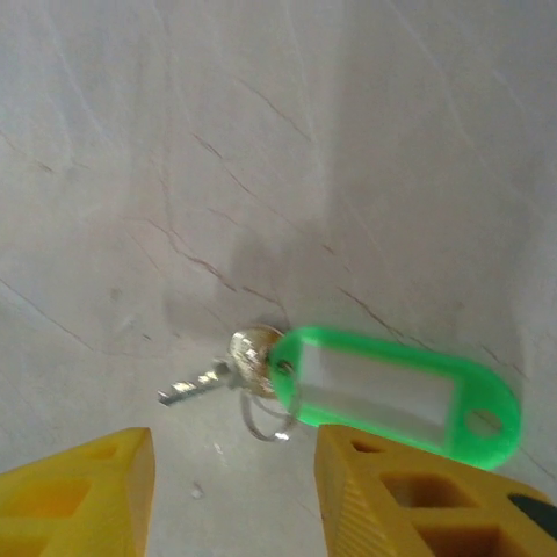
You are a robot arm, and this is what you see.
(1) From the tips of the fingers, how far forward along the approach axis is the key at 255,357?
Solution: To be level with the key at 255,357, the gripper must still advance 2.2cm.
